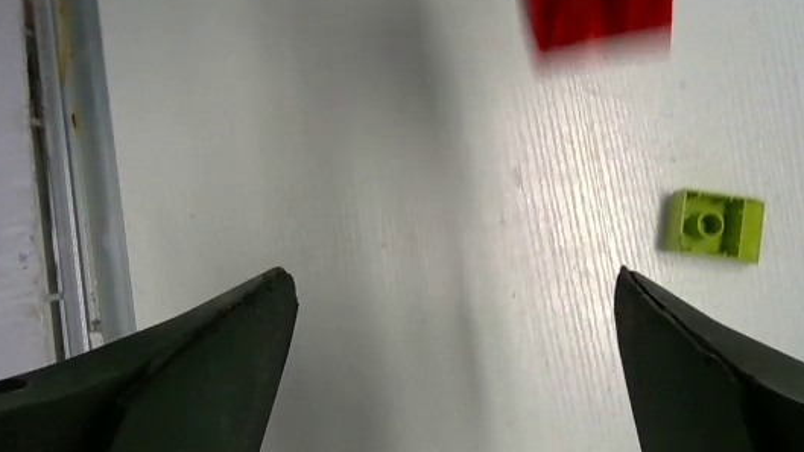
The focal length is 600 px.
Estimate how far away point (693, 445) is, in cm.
9.7
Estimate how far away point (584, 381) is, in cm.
30.7
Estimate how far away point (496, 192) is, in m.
0.31
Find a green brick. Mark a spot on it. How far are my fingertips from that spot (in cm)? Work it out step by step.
Where the fingertips would meet: at (454, 283), depth ≈ 14.9 cm
Green brick: at (713, 224), depth ≈ 29.7 cm
Ahead = object depth - fingertip depth = 29.7 - 14.9 = 14.8 cm
Right of the fingertips ≈ 12.3 cm
Down from the fingertips ≈ -1.3 cm
Straight-line distance = sqrt(ahead^2 + right^2 + down^2) = sqrt(14.8^2 + 12.3^2 + (-1.3)^2) = 19.3 cm
